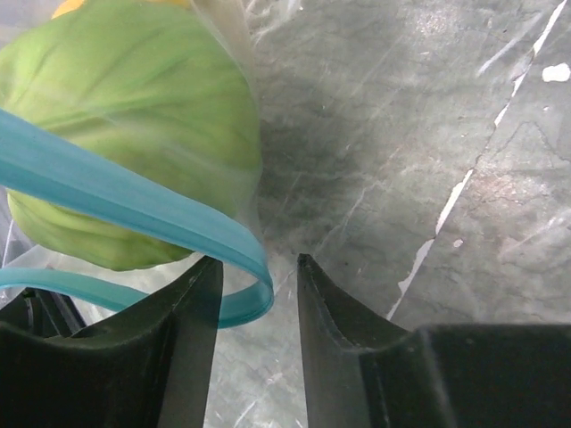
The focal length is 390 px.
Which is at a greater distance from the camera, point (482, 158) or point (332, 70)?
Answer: point (332, 70)
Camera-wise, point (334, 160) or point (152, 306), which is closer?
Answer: point (152, 306)
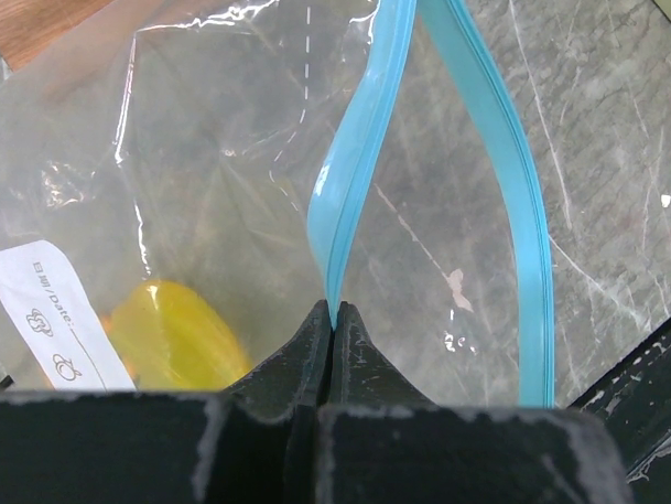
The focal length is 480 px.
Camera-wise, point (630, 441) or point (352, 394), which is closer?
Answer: point (352, 394)
